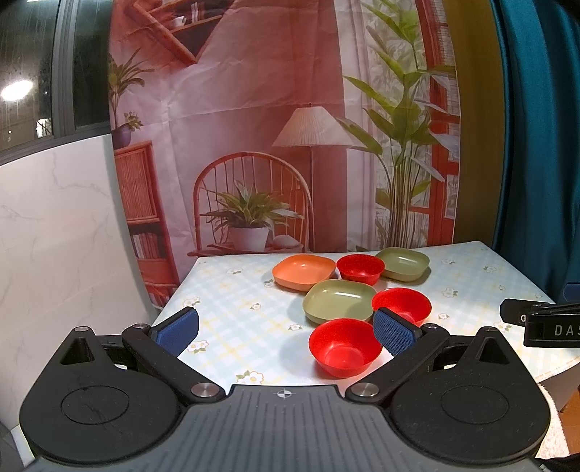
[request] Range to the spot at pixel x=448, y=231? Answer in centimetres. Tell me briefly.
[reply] 76.6 cm from the camera.
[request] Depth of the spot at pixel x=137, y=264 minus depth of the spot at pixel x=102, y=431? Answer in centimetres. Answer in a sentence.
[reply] It's 103.4 cm farther away.
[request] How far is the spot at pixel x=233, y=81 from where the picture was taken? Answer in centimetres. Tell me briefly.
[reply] Somewhere near 69.7 cm.
